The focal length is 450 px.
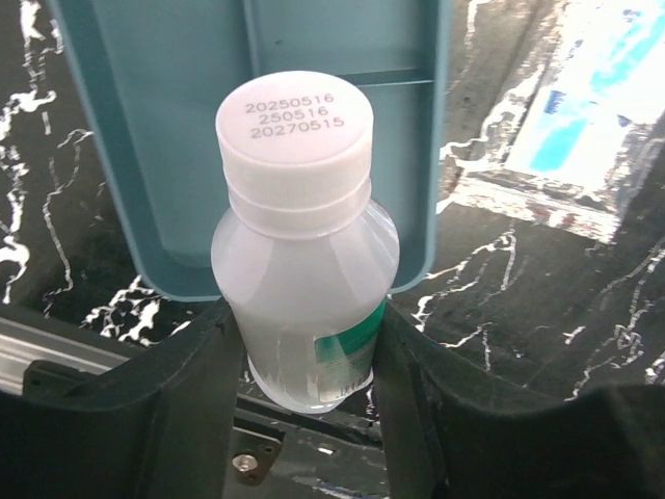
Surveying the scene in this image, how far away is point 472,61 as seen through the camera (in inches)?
8.23

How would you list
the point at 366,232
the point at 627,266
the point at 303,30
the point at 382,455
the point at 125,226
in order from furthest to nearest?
1. the point at 382,455
2. the point at 627,266
3. the point at 125,226
4. the point at 303,30
5. the point at 366,232

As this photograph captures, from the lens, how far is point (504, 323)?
289 millimetres

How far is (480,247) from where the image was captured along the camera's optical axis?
261mm

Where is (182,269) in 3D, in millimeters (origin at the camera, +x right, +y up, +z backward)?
(-89, -12, -262)

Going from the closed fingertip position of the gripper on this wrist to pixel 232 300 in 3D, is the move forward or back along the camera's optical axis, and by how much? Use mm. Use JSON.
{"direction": "back", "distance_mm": 44}

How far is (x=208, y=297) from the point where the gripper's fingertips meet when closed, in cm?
11.2

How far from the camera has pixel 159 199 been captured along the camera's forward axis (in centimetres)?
24.4

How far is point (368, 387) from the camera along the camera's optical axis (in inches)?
12.63

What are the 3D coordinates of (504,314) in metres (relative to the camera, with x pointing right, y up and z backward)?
(0.108, -0.041, -0.285)

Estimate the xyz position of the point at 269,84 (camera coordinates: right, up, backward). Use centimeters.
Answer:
(-1.2, 3.2, -8.8)

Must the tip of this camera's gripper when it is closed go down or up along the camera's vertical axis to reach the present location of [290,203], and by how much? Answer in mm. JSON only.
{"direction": "up", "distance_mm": 27}

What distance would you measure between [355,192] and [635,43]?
18.3 cm

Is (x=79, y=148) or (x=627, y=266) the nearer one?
(x=79, y=148)

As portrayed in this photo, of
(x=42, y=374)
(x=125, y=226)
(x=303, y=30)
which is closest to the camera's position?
(x=303, y=30)

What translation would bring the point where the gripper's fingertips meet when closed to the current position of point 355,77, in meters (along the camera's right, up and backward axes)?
(0.020, 0.099, -0.062)

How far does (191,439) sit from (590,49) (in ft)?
0.717

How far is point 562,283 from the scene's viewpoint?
10.75 inches

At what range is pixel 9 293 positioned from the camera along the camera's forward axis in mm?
280

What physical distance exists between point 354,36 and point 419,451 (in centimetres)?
17.9

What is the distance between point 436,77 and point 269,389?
0.137m

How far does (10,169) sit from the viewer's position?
23.6 centimetres

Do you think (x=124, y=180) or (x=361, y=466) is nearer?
(x=124, y=180)

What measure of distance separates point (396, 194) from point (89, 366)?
25.0cm

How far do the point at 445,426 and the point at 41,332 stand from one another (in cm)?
32.0

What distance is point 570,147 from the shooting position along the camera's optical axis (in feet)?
0.738

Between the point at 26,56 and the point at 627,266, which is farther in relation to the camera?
the point at 627,266
